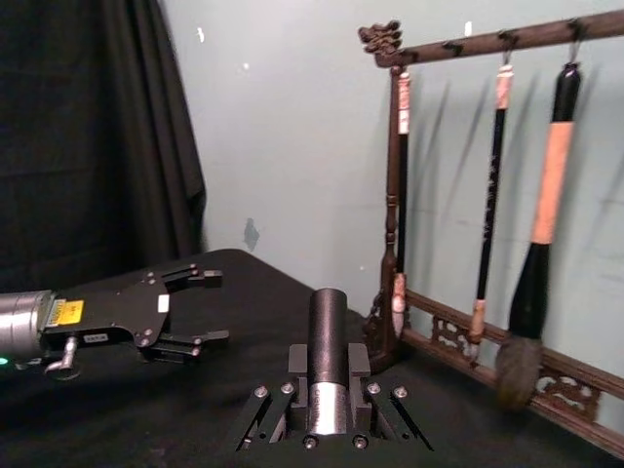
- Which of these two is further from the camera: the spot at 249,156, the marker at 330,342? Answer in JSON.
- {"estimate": "spot at 249,156"}
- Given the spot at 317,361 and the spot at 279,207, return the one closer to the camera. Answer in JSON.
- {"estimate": "spot at 317,361"}
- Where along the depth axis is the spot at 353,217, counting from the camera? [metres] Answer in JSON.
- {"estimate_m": 0.539}
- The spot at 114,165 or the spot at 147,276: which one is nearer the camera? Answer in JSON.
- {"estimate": "spot at 147,276"}
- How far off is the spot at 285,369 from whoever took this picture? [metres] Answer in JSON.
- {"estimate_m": 0.456}
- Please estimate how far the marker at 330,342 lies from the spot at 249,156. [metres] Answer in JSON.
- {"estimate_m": 0.627}
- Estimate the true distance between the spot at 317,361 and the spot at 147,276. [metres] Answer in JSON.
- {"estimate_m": 0.265}
